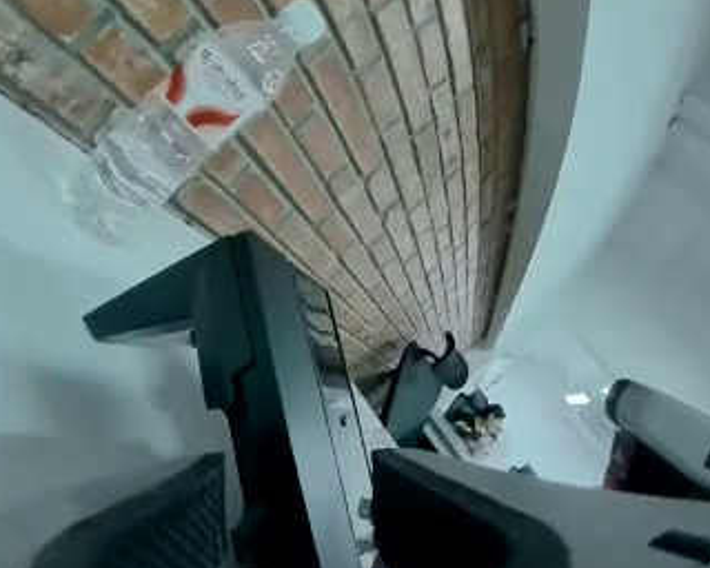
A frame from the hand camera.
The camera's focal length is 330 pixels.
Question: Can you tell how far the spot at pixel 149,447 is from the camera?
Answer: The camera's distance to the spot at pixel 149,447 comes out to 13.0 centimeters.

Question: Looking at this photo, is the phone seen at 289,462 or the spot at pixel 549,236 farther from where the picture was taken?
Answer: Of the phone seen at 289,462 and the spot at pixel 549,236, the one with the larger depth is the spot at pixel 549,236.

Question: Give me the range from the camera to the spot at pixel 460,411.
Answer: The depth of the spot at pixel 460,411 is 294.7 centimeters.

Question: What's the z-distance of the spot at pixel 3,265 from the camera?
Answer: From the look of it, the spot at pixel 3,265 is 11.0 centimeters from the camera.

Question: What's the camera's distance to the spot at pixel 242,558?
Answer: The distance between the lens and the spot at pixel 242,558 is 10.1 centimeters.

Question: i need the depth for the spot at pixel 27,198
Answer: Relative to the camera, the spot at pixel 27,198 sits at a depth of 15.2 centimeters.

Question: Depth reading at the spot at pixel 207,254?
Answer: The distance from the camera to the spot at pixel 207,254 is 12.4 centimeters.

